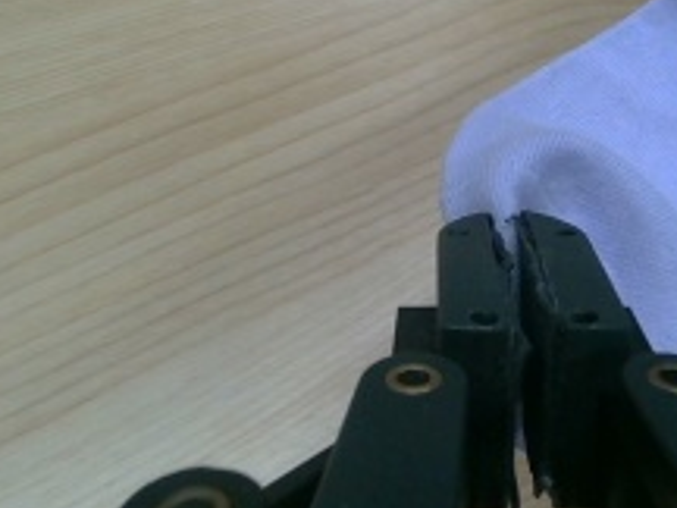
Q: Is the spot at column 393, row 371 at a shallower depth than the spot at column 230, row 390?
A: Yes
Q: With the spot at column 603, row 167 as zero, what's the depth of the spot at column 54, row 26?
A: ~12.0 cm
Q: I'm wondering how far the spot at column 393, row 371 is from the spot at column 230, row 390.
A: ~11.0 cm
Q: which is nearer, the spot at column 246, row 45 or the spot at column 358, row 305
A: The spot at column 358, row 305
Q: Give me the depth of the spot at column 83, row 500.
A: ~16.6 cm
